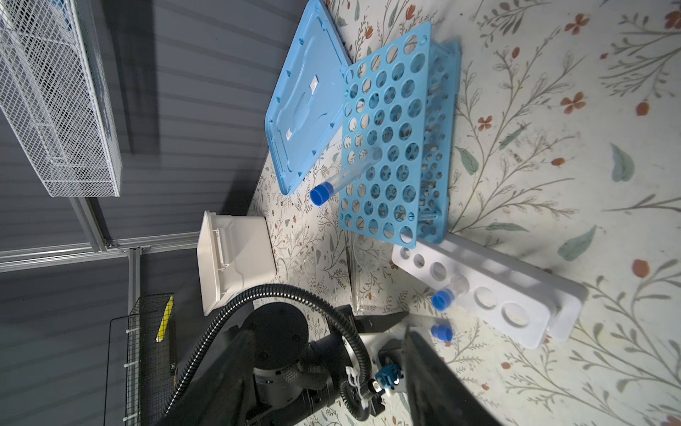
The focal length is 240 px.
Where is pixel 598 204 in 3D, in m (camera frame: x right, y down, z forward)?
(0.202, -0.002, 0.178)

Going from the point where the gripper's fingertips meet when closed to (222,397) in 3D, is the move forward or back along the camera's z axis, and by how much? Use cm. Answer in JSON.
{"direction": "back", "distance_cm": 2.9}

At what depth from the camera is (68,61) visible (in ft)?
1.21

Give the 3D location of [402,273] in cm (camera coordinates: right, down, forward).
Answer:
(10.3, 8.5, 33.3)

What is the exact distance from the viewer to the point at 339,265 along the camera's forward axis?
45.1 centimetres

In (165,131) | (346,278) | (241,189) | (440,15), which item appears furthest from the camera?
(241,189)

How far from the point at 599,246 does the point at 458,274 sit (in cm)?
9.8

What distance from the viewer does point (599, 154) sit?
0.18 meters

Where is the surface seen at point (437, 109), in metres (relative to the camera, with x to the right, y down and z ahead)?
(0.121, -0.102, 0.265)

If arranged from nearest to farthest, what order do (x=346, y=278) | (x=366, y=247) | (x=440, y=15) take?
(x=440, y=15) → (x=366, y=247) → (x=346, y=278)

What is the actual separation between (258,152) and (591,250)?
75.4 centimetres

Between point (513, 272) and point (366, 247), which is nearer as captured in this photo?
point (513, 272)

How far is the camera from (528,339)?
0.18 metres

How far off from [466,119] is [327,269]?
13.71 inches

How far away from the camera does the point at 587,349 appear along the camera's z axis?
18.7 cm

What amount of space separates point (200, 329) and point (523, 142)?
991 millimetres

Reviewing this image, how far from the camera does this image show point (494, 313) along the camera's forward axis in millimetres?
195

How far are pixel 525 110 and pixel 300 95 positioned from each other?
0.42 m

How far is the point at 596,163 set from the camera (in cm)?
17.7

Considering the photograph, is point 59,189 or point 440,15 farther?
point 59,189

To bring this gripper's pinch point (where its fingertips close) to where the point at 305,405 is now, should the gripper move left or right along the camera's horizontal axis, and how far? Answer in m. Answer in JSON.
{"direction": "left", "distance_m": 0.021}

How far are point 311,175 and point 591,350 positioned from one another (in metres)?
0.45

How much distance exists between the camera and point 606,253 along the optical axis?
0.18 m

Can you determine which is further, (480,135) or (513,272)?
(480,135)

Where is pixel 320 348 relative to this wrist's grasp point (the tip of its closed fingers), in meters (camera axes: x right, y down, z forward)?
(-0.008, 0.092, 0.164)

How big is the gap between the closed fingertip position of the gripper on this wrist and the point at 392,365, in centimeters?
14.3

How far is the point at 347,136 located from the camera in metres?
0.32
